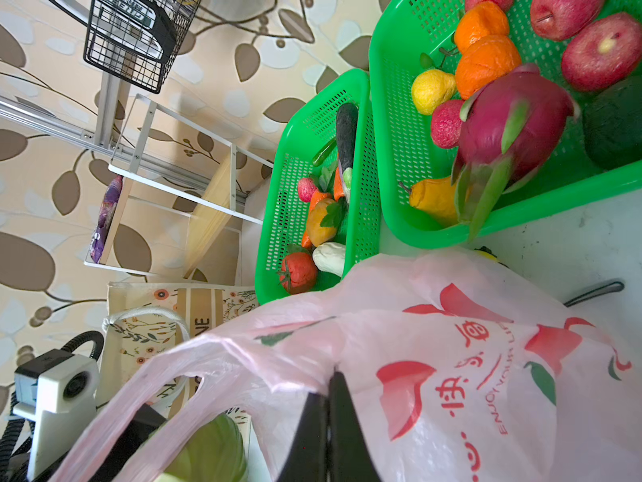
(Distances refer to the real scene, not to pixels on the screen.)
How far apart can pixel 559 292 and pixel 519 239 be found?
0.193ft

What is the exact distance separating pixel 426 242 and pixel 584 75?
19.4 cm

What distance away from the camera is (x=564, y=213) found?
25.6cm

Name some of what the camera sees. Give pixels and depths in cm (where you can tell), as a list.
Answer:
- red tomato [297, 272]: 48.5 cm
- pink grocery bag [475, 376]

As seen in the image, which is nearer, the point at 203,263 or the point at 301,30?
the point at 301,30

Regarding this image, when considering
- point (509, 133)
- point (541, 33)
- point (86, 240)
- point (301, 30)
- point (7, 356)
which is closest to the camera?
point (509, 133)

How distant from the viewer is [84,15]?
330 mm

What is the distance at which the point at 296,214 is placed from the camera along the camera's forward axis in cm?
58.4

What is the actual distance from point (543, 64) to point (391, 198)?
22.5cm

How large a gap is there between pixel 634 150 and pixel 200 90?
700mm

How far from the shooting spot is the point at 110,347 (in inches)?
19.03

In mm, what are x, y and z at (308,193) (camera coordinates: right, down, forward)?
(-24, -90, 546)

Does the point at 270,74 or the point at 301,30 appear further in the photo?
the point at 270,74

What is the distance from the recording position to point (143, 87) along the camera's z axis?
40.2cm

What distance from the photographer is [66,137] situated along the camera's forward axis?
2.383 feet

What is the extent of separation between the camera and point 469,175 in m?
0.24

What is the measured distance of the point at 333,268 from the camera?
1.414 feet

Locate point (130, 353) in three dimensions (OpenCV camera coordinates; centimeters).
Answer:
(-34.4, 19.1, 50.4)
